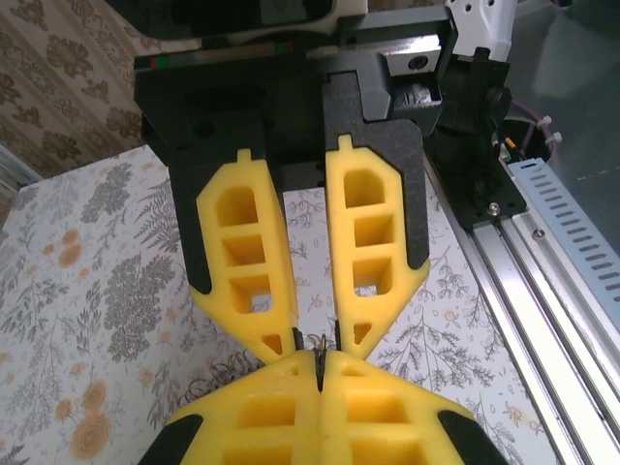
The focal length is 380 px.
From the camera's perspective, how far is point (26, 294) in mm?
549

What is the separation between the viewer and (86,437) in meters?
0.399

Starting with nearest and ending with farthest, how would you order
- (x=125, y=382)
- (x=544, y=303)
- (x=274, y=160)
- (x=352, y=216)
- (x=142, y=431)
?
1. (x=352, y=216)
2. (x=274, y=160)
3. (x=544, y=303)
4. (x=142, y=431)
5. (x=125, y=382)

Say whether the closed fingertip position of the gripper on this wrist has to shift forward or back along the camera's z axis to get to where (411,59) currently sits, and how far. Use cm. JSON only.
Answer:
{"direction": "forward", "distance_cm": 2.2}

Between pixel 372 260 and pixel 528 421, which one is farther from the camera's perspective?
pixel 528 421

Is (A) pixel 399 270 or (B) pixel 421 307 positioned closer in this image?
(A) pixel 399 270

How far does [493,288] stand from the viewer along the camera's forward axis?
1.223 ft

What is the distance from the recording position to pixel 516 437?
29.9cm

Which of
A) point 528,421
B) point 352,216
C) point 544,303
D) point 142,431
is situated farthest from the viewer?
point 142,431

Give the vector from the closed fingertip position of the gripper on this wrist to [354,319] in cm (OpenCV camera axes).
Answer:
(0.9, -1.2, 0.6)

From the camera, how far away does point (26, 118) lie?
0.675 meters

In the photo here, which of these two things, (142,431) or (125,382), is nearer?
(142,431)

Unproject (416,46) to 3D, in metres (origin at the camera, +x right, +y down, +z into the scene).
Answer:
(0.031, -0.056, 0.112)

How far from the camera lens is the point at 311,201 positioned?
49.8cm

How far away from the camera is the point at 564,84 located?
492mm

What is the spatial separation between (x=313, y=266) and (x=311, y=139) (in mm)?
317

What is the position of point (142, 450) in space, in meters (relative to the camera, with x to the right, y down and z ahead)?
(-0.171, 0.219, 0.375)

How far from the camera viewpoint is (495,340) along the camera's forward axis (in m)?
0.343

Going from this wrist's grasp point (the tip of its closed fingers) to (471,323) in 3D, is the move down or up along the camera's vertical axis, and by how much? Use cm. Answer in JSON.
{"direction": "down", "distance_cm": 5.1}

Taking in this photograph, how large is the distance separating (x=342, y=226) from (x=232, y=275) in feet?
0.105

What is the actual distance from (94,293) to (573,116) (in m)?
0.663

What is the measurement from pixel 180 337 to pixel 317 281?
17.2cm

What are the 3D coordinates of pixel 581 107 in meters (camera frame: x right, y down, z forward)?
(0.333, -0.156, 0.463)

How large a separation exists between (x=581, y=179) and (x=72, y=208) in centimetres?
74.1

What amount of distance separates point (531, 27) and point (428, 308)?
0.489 meters

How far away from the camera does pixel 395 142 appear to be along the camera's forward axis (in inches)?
3.96

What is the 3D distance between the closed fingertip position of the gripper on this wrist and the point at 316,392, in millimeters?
23
